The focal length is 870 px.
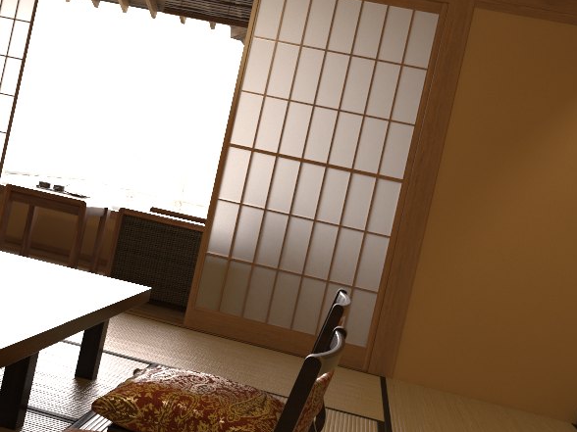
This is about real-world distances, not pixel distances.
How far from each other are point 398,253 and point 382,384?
2.19 ft

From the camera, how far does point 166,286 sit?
4.97 meters

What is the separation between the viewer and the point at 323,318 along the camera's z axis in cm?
737

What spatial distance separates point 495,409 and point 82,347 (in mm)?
2164

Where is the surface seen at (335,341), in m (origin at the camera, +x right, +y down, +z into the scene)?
(0.10, 0.28, 2.00)

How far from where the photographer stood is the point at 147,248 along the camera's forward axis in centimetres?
498

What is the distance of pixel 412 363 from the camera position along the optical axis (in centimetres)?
452

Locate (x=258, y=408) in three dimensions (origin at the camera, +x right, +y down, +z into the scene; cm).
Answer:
(-10, 60, 273)

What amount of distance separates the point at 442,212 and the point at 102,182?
8.15 metres

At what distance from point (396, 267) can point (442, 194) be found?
439 mm

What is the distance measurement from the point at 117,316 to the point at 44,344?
229 cm

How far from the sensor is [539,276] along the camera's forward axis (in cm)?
446

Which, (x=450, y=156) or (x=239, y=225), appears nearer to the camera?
(x=450, y=156)

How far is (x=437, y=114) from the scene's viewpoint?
4.48 m

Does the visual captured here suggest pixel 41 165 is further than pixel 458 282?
Yes

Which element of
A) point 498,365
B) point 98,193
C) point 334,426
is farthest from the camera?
point 98,193

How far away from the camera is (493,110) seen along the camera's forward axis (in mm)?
4465

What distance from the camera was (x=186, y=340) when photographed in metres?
4.28

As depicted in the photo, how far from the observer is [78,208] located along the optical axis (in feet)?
17.2

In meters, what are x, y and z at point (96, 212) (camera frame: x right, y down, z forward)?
(-1.23, -0.02, 5.50)

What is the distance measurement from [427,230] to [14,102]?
11.4 feet

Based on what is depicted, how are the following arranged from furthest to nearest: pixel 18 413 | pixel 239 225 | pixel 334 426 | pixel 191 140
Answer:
pixel 191 140, pixel 239 225, pixel 334 426, pixel 18 413

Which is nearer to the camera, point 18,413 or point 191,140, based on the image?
point 18,413
